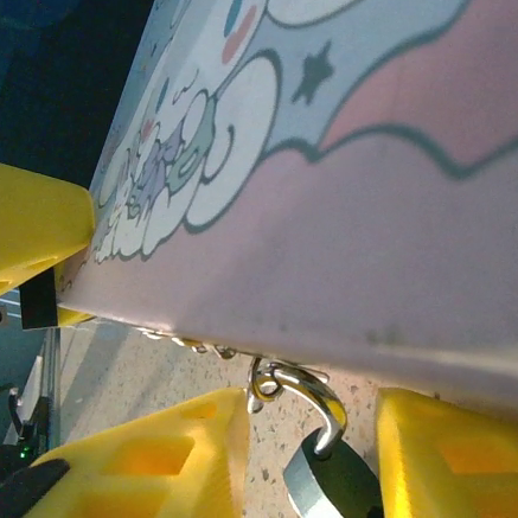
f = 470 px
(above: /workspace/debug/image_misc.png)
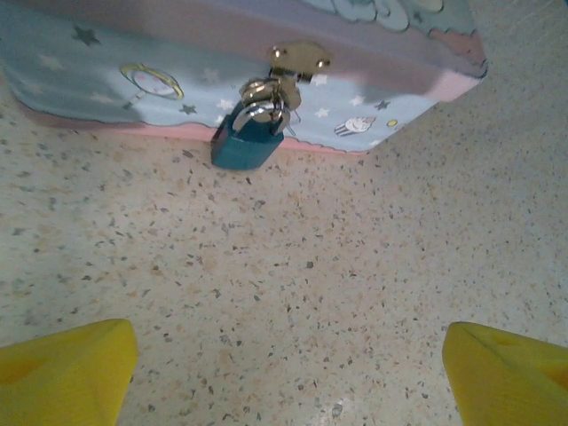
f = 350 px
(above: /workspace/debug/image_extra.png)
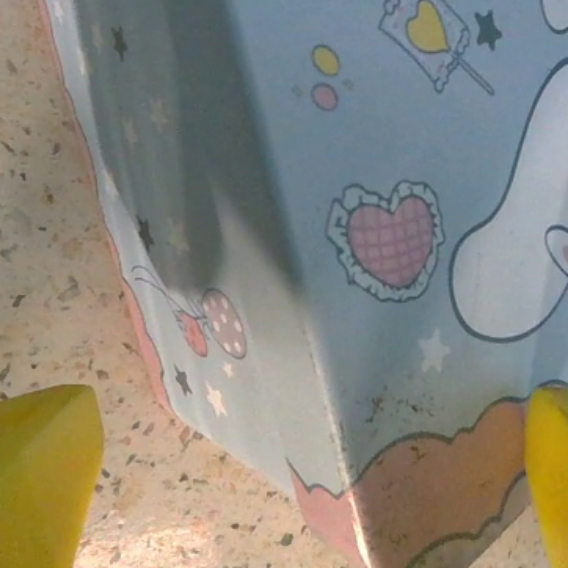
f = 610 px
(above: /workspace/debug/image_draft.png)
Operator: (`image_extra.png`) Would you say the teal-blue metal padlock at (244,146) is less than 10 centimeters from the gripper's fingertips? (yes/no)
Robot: Yes
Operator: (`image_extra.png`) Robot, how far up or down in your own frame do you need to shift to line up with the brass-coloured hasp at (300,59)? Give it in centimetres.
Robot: Around 6.6 centimeters up, I think.
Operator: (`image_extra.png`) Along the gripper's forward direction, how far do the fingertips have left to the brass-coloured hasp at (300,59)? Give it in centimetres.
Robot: 5.1 centimeters forward.
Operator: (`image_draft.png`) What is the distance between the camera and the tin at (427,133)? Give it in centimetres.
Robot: The camera is 8.1 centimeters from the tin at (427,133).
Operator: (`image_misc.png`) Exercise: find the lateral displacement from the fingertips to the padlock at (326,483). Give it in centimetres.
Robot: Probably 0.3 centimeters to the right.
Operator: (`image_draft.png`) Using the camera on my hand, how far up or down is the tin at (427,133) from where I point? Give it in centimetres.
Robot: Roughly 4.3 centimeters up.
